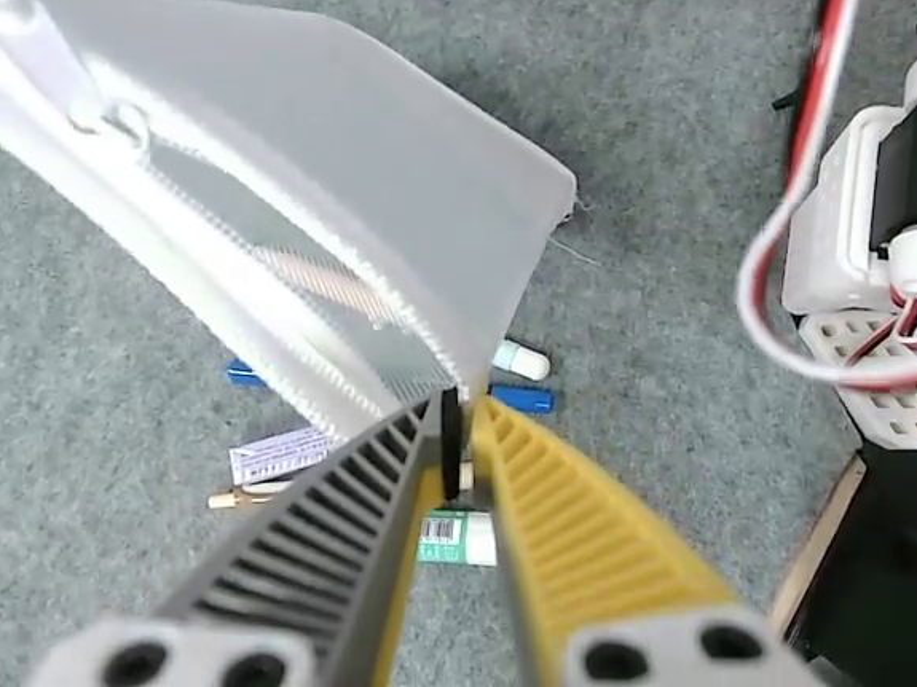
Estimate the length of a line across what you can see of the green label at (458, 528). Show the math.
Actual size ≈ 2.0 cm
Edges: (457, 563), (460, 509)
Size in pixels = √((460 − 457)² + (563 − 509)²) = 54 px
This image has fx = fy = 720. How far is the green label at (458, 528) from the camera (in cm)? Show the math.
Depth = focal length × actual size ÷ size in pixels = 720 × 2.0 ÷ 54 = 26.7 cm
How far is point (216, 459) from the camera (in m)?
0.31
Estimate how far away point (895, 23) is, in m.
0.31
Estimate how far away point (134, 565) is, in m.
0.31
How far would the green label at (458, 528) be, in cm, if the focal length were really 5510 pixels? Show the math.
Depth = focal length × actual size ÷ size in pixels = 5510 × 2.0 ÷ 54 = 204.1 cm
